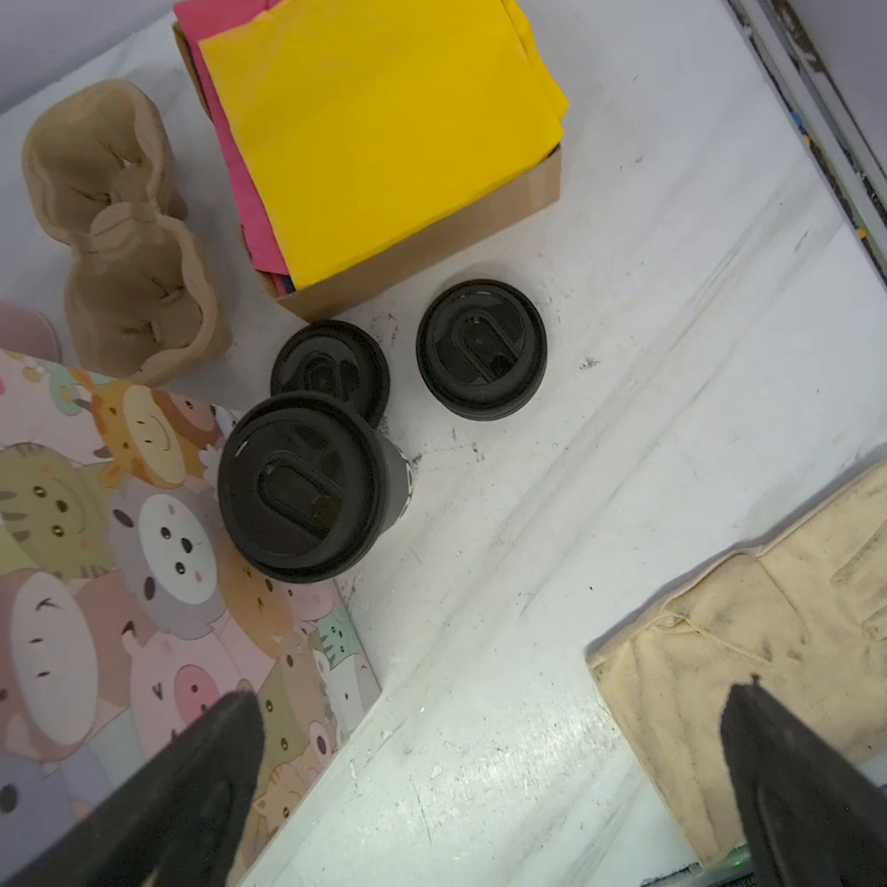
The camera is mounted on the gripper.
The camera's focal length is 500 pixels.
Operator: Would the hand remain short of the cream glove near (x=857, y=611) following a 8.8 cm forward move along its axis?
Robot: yes
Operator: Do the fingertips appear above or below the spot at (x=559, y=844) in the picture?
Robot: above
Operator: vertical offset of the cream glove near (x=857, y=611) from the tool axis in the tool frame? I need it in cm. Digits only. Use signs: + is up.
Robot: -14.5
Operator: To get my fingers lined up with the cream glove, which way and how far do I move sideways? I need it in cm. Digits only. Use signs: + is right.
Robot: 23.2
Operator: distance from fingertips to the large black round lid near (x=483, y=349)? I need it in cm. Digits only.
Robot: 25.4
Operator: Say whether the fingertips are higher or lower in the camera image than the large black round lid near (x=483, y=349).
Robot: lower
